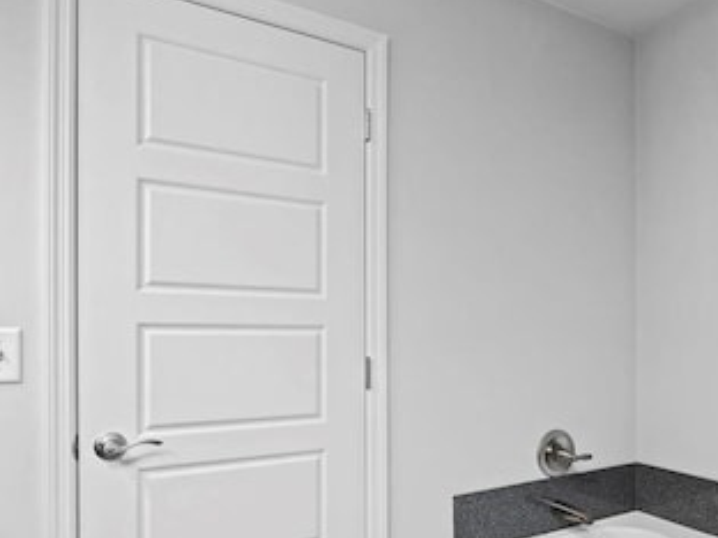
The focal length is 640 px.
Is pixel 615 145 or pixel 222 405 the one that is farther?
pixel 615 145

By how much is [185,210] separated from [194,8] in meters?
0.54

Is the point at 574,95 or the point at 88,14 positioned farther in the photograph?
the point at 574,95

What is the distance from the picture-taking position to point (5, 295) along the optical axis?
1.67m

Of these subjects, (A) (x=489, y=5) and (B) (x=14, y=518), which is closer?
(B) (x=14, y=518)

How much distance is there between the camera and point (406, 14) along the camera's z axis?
2.21m

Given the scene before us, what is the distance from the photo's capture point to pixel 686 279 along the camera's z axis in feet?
7.54

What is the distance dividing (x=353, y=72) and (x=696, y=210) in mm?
1330

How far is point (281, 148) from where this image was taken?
1.98 meters

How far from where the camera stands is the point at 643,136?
8.48 ft

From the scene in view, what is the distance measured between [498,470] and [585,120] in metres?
1.40

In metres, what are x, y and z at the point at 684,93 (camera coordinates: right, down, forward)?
(1.25, -0.68, 2.39)

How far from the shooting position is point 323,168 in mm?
2021

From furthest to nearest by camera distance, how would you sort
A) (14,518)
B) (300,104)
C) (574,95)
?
1. (574,95)
2. (300,104)
3. (14,518)

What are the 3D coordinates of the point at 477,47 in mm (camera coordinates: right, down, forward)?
(429, -763, 2317)

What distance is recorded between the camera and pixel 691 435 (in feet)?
7.27

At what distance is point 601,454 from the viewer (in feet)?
7.81

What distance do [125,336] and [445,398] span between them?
3.20ft

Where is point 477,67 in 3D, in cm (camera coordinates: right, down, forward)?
(43, -69, 231)

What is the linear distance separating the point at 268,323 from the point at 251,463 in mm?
400

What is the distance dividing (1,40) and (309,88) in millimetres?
731

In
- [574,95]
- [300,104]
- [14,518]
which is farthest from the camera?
[574,95]

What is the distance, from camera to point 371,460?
1983mm
